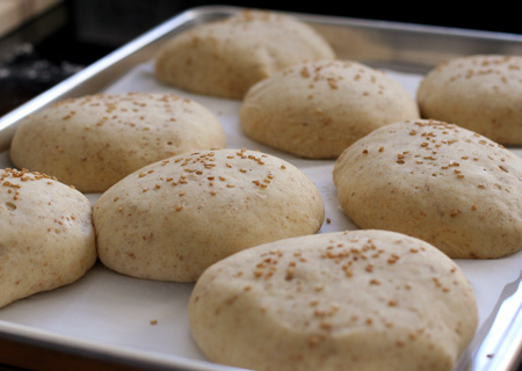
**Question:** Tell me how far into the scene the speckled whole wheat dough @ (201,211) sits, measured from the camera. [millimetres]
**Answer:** 508mm

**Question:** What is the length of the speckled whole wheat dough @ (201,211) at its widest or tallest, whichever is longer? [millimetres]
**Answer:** 108mm

